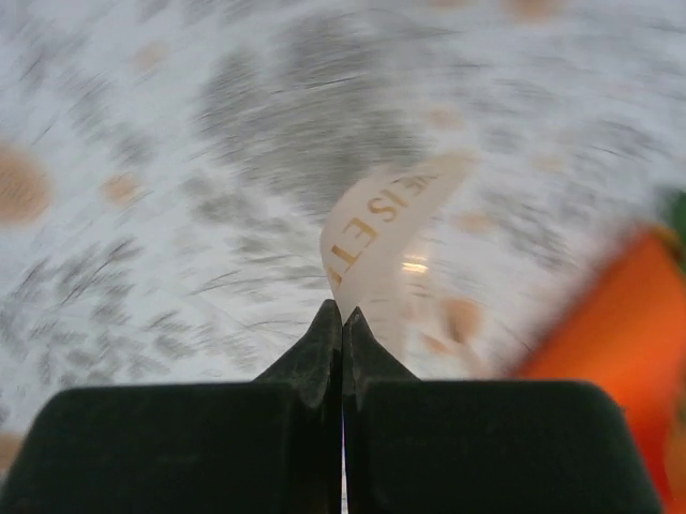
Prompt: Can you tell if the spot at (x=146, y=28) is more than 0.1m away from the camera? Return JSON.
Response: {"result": true}

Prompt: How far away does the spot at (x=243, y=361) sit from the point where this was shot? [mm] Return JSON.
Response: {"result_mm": 271}

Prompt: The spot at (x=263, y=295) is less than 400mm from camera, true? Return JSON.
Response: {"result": true}

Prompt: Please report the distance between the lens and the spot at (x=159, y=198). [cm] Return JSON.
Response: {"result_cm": 22.4}

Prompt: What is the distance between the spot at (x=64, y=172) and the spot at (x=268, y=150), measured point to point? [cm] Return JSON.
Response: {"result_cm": 10.2}

